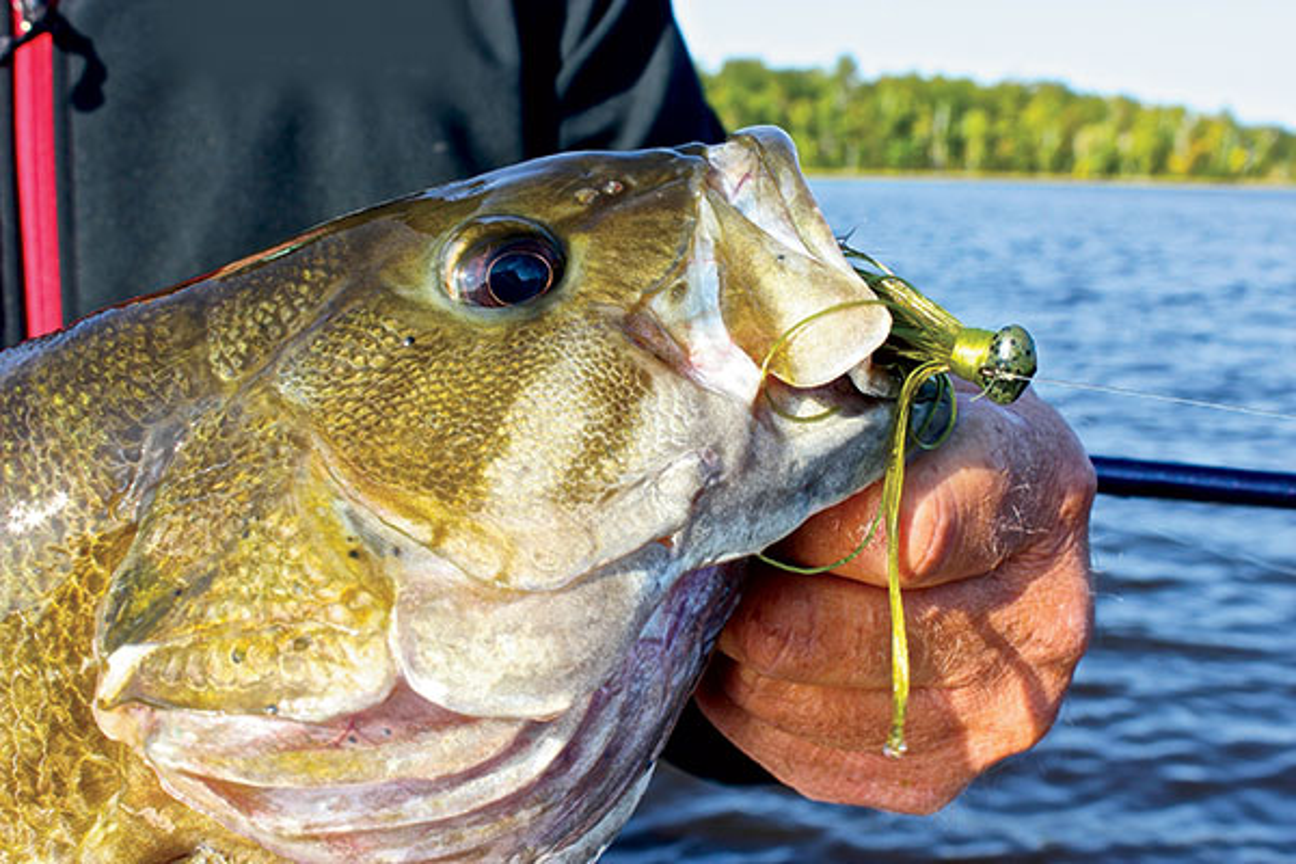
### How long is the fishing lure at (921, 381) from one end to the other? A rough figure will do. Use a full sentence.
The longest visible dimension of the fishing lure at (921, 381) is 0.09m.

